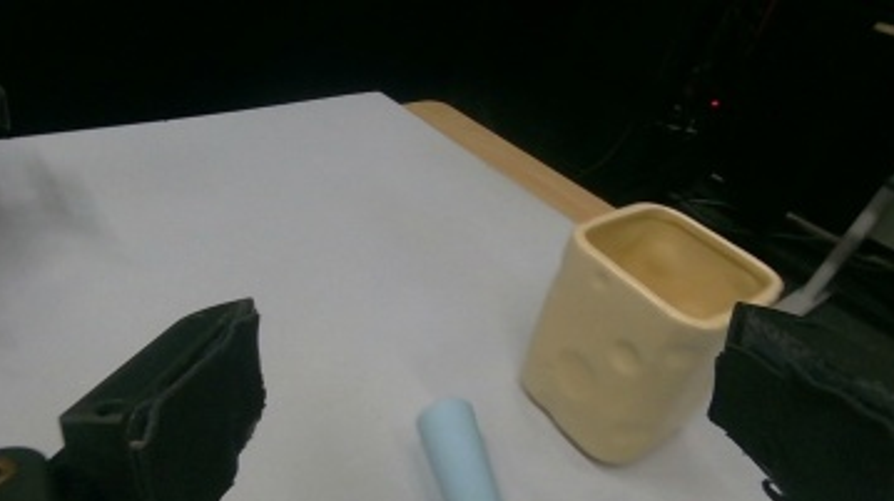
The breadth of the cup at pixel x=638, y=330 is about 7.9 centimeters.
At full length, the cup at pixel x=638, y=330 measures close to 13.1 centimeters.
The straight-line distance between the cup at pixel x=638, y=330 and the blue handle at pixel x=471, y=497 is 10.8 centimeters.
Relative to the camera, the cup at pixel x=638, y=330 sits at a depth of 23.9 centimeters.
